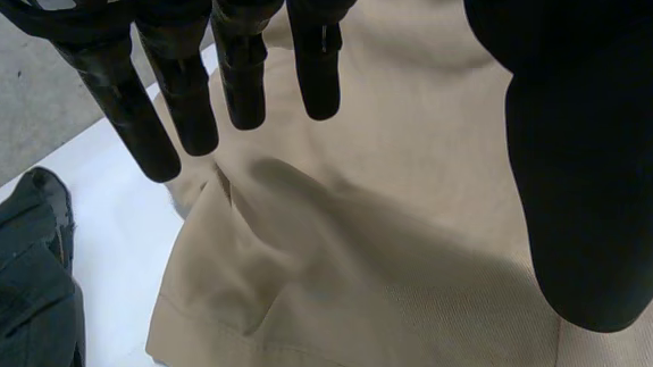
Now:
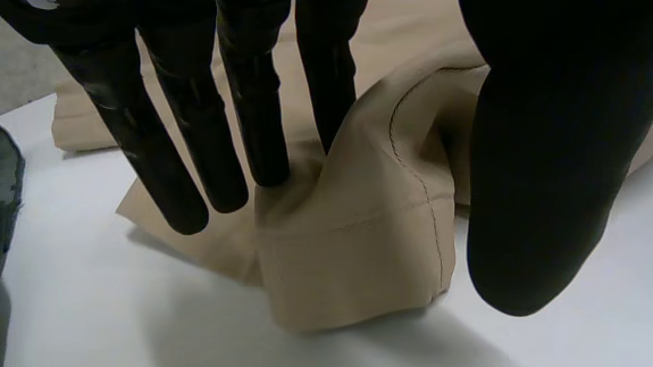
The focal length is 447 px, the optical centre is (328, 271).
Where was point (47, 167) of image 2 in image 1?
[87, 195]
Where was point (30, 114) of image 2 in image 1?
[65, 154]
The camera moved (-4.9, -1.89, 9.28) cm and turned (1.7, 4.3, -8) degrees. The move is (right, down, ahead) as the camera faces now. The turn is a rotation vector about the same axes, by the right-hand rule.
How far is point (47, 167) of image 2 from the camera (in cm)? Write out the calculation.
In image 1: (87, 195)
Lens distortion: small
With the camera's turn undone = (87, 195) rotated by (-1.7, -4.3, 8) degrees = (56, 169)
Disparity in x = 56 - 47 = 9 px, too small to triangulate
Estimated depth ≈ 33.6 cm
